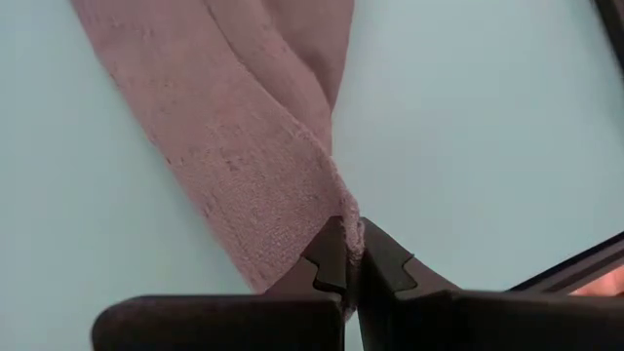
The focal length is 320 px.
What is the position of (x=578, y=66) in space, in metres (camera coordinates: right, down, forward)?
(0.240, -0.101, 0.286)

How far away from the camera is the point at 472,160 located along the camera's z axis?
25.7 centimetres

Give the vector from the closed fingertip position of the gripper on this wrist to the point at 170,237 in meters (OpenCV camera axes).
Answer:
(-0.110, 0.023, 0.107)

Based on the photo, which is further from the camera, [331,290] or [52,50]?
[52,50]

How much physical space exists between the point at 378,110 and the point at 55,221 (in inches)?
9.48

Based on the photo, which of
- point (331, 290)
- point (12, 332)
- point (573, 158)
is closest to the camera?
point (331, 290)

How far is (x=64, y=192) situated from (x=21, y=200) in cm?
2.6

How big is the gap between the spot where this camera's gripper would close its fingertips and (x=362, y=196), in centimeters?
13.2

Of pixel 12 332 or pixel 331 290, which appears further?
pixel 12 332

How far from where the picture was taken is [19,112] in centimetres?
21.3

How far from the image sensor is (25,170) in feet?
0.683

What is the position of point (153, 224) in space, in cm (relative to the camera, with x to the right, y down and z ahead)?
(-11.1, 3.3, 21.6)

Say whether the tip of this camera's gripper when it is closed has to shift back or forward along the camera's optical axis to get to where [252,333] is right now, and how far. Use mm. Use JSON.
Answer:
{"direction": "back", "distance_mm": 74}

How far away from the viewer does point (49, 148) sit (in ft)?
0.695

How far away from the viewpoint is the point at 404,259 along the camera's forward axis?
0.073 meters

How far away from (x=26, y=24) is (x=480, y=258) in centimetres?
37.3

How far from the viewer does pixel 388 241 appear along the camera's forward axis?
3.33 inches

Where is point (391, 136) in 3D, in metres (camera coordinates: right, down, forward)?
(0.060, -0.032, 0.250)

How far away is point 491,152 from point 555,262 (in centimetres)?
10.3

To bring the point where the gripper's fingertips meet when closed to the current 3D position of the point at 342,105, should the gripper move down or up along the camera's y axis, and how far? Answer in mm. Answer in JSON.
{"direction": "up", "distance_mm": 74}

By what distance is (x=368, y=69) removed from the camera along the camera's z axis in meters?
0.255

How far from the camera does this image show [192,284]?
0.702 feet

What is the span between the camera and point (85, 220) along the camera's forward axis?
0.689 feet

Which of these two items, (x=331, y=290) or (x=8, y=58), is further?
(x=8, y=58)

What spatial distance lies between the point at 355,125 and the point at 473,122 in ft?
0.334

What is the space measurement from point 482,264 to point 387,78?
0.543 feet

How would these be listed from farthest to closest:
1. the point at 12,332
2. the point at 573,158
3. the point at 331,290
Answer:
the point at 573,158, the point at 12,332, the point at 331,290
